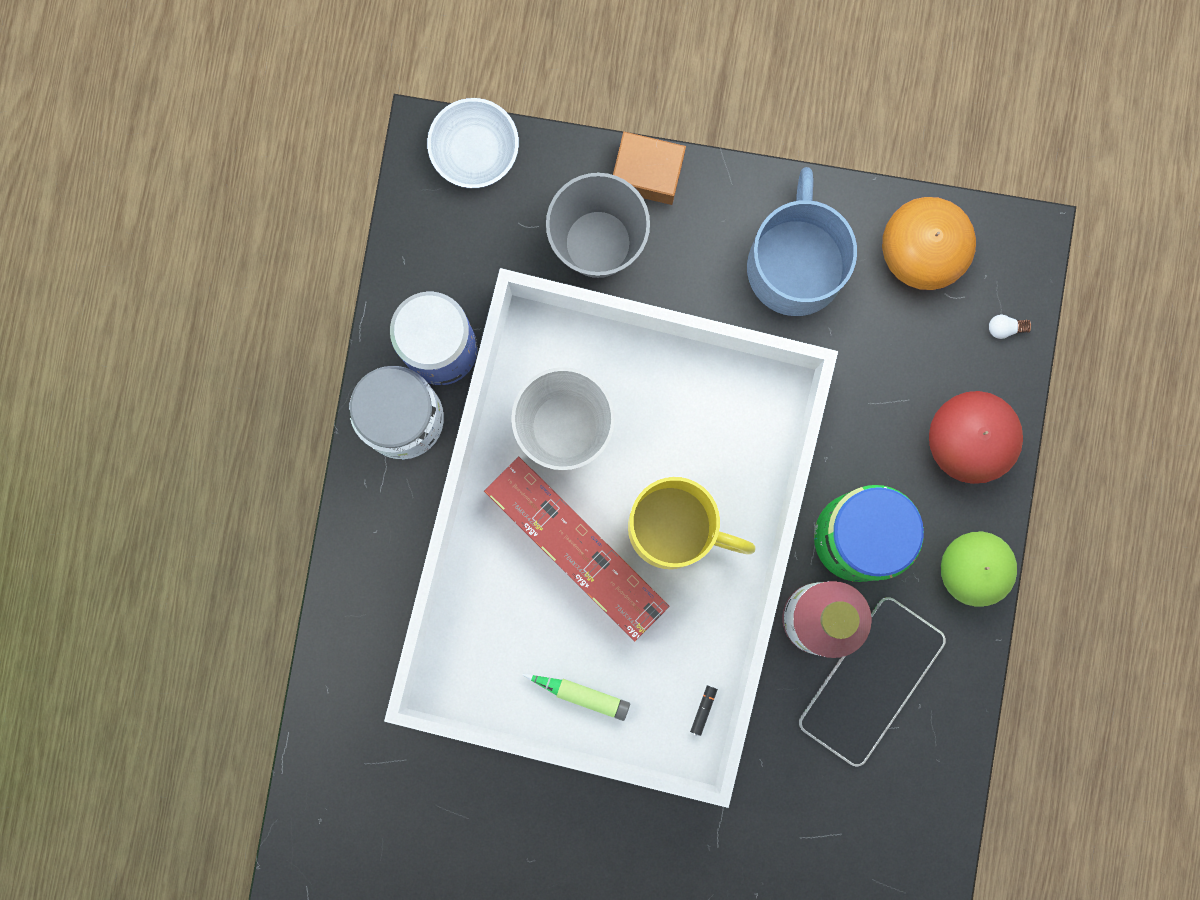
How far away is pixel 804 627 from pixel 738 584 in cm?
13.3

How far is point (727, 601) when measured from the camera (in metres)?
1.680

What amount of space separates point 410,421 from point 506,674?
250 mm

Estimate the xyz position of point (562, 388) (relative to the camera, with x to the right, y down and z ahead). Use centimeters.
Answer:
(-3.3, -5.4, 167.0)

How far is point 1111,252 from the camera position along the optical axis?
97.21 inches

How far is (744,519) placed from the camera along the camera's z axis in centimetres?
168.6

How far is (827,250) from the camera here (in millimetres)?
1704

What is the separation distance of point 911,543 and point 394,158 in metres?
0.582

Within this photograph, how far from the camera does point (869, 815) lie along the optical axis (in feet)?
5.471

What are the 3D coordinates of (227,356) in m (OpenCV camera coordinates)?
(-0.485, -0.122, 2.458)

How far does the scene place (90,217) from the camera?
8.114 ft

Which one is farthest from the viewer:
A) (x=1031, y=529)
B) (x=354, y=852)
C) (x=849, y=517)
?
(x=1031, y=529)

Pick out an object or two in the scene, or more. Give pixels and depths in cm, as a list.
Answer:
- bulb (1007, 326): 168.2 cm
- box (576, 548): 164.5 cm

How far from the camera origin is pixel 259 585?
2.434 m

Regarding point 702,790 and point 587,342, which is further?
point 587,342

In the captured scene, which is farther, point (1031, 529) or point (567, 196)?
point (1031, 529)

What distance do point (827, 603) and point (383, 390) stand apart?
41.1 cm

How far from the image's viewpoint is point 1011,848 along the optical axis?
7.897 feet
